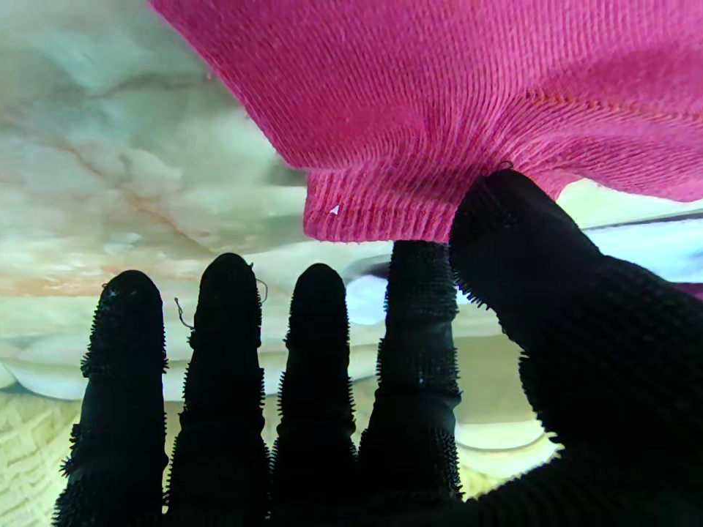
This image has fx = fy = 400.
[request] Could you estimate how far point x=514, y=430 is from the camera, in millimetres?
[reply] 384 millimetres
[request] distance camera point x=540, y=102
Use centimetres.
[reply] 7.6 centimetres
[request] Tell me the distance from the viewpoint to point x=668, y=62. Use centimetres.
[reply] 7.5 centimetres
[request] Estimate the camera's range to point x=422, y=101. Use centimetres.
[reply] 7.3 centimetres
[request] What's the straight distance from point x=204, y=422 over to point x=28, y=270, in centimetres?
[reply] 12.8 centimetres
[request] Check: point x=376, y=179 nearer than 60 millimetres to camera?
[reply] No
